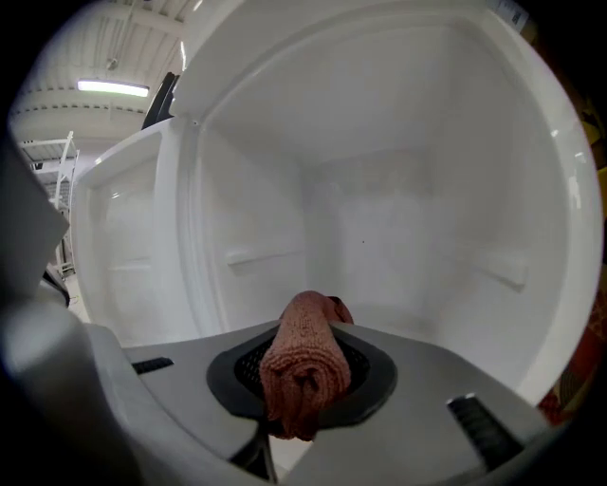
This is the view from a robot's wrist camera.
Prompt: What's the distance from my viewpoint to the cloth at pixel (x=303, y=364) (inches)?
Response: 1.9

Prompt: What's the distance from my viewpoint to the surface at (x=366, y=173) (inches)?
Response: 7.5

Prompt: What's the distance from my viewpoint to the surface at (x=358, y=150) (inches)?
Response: 7.2

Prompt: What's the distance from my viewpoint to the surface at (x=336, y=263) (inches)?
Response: 8.9

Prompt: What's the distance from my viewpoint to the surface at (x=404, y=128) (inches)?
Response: 5.0

